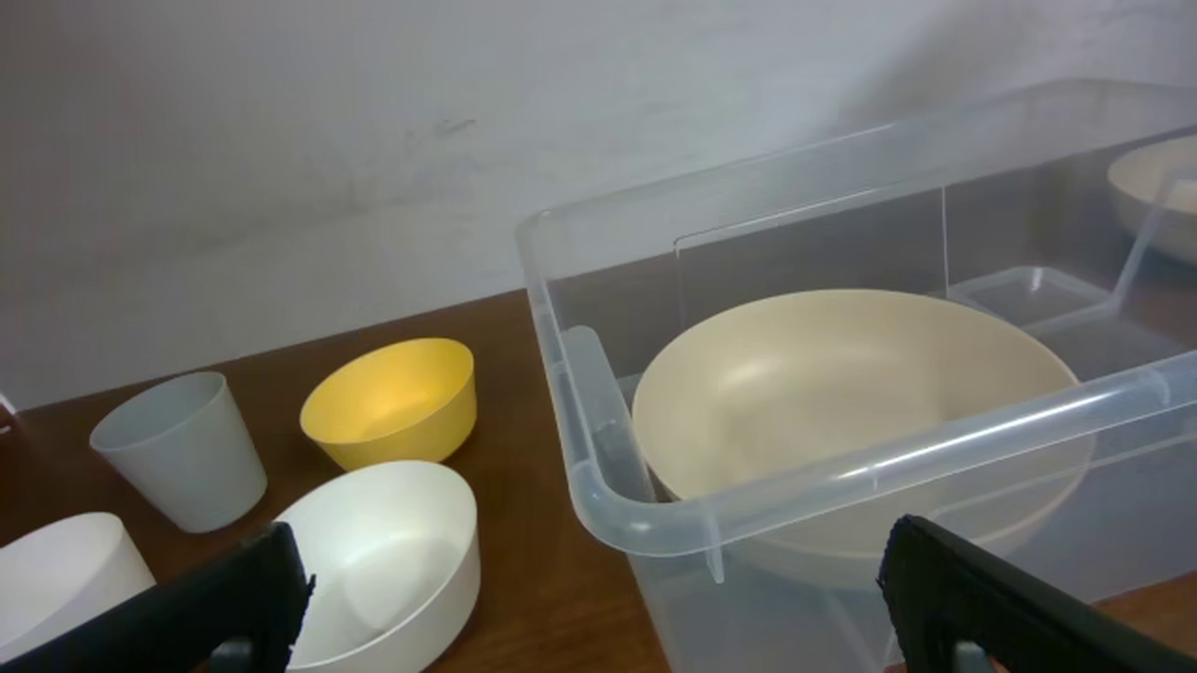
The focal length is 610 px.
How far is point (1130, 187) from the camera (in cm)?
36.8
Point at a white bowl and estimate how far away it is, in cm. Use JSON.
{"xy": [384, 524], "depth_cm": 33.9}
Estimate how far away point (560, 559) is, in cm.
31.6
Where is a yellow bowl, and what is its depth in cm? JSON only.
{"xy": [393, 404], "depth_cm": 44.7}
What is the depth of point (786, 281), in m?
0.423
